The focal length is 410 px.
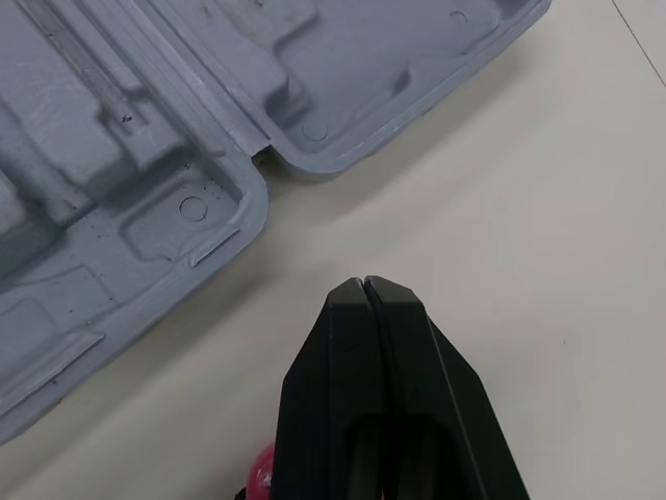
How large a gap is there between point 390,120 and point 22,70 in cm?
10.5

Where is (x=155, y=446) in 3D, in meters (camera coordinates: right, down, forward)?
(-0.051, 0.054, 0.115)

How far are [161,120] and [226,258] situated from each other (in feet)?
0.154

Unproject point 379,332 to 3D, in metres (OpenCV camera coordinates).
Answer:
(0.008, 0.013, 0.071)

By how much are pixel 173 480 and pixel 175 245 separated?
0.217 ft

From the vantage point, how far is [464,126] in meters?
0.144

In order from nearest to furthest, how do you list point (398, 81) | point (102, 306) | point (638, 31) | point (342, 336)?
1. point (342, 336)
2. point (102, 306)
3. point (398, 81)
4. point (638, 31)

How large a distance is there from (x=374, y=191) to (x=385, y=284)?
0.057m

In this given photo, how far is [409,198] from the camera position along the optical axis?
137 mm

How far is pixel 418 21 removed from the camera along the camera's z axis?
0.478ft

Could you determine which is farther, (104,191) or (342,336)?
(104,191)

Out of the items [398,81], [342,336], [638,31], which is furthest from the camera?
[638,31]

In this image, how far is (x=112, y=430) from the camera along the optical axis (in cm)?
11.4

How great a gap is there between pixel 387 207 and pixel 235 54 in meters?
0.069

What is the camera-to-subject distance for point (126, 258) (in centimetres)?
11.5

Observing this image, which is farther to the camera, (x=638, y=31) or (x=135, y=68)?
(x=638, y=31)

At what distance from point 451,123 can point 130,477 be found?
149 millimetres

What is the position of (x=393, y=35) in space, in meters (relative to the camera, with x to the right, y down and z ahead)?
(0.021, -0.079, 0.143)

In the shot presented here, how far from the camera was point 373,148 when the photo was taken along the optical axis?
13.1cm

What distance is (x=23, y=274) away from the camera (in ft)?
0.362

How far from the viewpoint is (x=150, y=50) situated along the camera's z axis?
118 millimetres

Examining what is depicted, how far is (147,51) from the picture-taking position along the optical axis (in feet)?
0.386

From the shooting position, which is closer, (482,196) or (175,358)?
(175,358)
